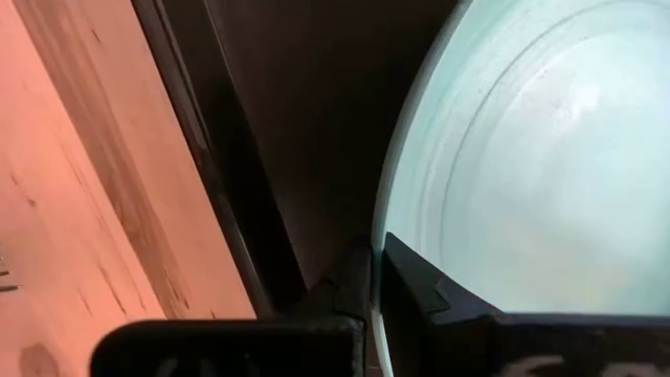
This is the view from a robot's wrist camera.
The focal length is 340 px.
[request] How far back is point [572, 145] relative to point [28, 18], as seen by the camera? Reply in plain English.
[reply] Looks like 1.1 in.
[request] Tell me the distance between the camera and point [281, 112]. Reply in plain English.
[reply] About 6.3 in.
[request] How far away does point [202, 292] sit from the point where this was shot? Reply in plain English.
[reply] Looks like 6.9 in.
[request] how far away is point [311, 213] from point [470, 268]
Reply in plain English.
[reply] About 3.3 in apart.
